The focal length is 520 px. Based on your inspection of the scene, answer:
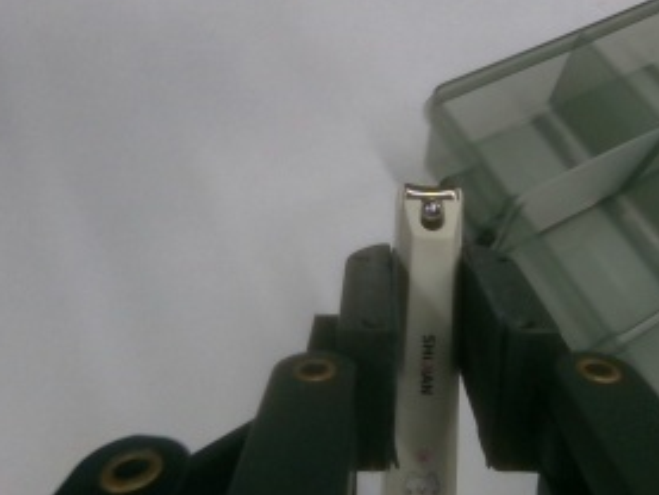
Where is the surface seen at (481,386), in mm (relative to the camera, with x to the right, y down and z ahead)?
(23, 21, 77)

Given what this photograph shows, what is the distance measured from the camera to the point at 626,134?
0.585 feet

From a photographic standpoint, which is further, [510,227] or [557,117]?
[557,117]

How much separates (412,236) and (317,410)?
0.108 ft

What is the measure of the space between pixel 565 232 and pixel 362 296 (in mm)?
138

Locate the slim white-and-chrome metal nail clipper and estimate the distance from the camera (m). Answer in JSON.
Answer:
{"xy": [424, 360], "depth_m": 0.087}

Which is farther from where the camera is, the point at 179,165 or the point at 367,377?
the point at 179,165

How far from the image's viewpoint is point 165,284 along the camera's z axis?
19.0cm

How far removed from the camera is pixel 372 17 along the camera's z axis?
243 mm

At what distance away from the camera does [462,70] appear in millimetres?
228

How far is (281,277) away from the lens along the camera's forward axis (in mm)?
189

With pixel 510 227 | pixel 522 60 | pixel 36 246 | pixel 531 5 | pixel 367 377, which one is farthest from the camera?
pixel 531 5

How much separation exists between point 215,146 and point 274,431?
17.4cm

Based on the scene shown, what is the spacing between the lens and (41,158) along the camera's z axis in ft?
0.711

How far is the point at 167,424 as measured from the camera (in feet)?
0.554

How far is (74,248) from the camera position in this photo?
0.649 feet

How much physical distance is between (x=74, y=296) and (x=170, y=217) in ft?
0.139

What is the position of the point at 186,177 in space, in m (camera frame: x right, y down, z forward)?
(-0.055, -0.028, 0.210)
